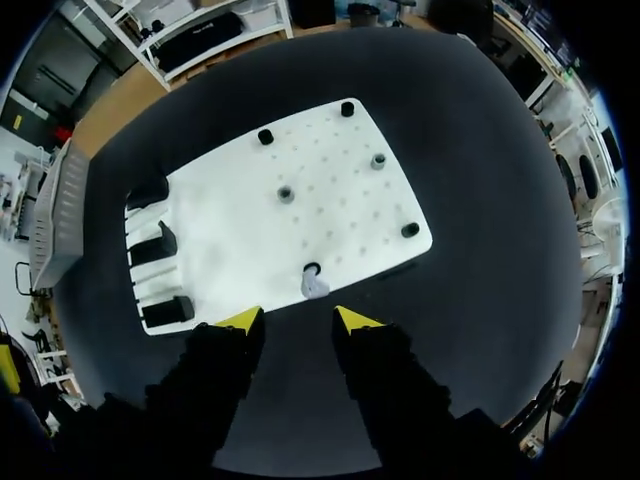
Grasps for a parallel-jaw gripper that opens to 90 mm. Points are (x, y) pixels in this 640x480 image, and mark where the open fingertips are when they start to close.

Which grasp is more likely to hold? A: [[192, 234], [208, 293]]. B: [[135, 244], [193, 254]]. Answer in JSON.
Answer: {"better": "B", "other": "finger_hits_object"}

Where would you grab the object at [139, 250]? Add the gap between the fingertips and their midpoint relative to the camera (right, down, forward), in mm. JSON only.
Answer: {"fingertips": [[157, 228], [165, 270]], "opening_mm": 43, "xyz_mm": [-139, 15, 167]}

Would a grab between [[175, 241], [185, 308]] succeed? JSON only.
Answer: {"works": false, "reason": "slips"}

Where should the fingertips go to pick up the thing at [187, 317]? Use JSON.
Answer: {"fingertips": [[173, 315], [221, 293]]}

